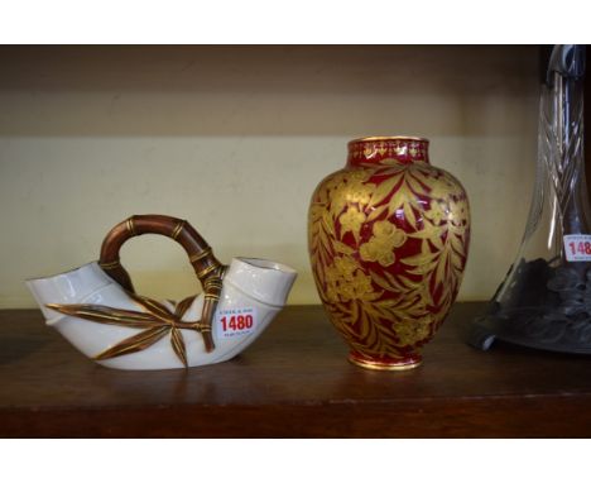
Input: Does the cream glazed body fall at a range of less than 1 m from the camera? Return JSON.
Output: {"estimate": true}
Input: Need depth of the gilded bamboo handle from the camera. Give it in meters. A rough figure will do. Return JSON.
Output: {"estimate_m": 0.62}
Input: So how far away from us is the red and gold vase located at 389,248 in this picture (meters)? A rough figure will do. Return JSON.
Output: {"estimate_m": 0.57}
Input: How far from the camera would you say the vase neck located at 388,151 is (meters)? A rough figure will do. Return JSON.
Output: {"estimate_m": 0.60}
Input: Find the depth of the gilt bamboo leaf decoration located at 139,320. Give it in meters. A rough figure will do. Return JSON.
Output: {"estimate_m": 0.60}
